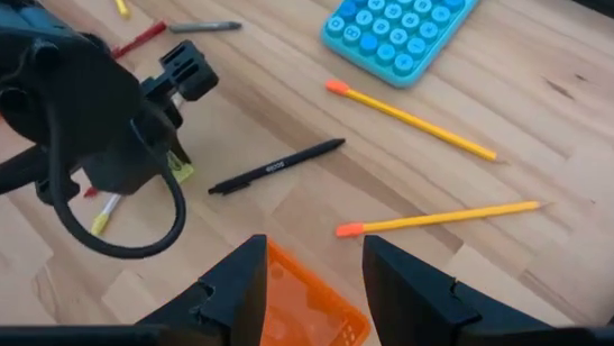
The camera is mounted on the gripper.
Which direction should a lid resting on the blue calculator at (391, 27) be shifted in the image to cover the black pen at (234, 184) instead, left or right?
Left.
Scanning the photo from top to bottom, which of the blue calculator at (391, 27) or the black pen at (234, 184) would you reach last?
The black pen.
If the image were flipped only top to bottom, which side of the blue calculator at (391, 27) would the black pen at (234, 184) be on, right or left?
Left.
